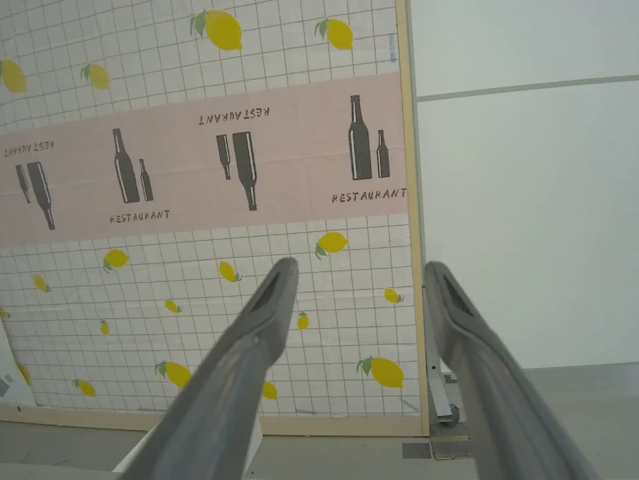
Input: How far does the camera sit from the spot at pixel (598, 245) in mm? Leave out the unit.
Output: 825
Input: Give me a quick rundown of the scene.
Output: The gripper's two grey fingers point at a wood-framed panel with a lemon and grid print and a pink band showing bottles and the word RESTAURANT. To the right is a plain white surface, with a grey floor below. A small caster wheel shows near the bottom of the frame edge.
Input: what depth is the white wall near (590, 221) at
I need it in mm. Leave out the unit.
Output: 817
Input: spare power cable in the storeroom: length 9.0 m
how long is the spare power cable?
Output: 9.0 m
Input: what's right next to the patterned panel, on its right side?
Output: a plain white wall or board
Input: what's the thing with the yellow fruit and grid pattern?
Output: It's a wood-framed panel covered in printed fabric or paper.
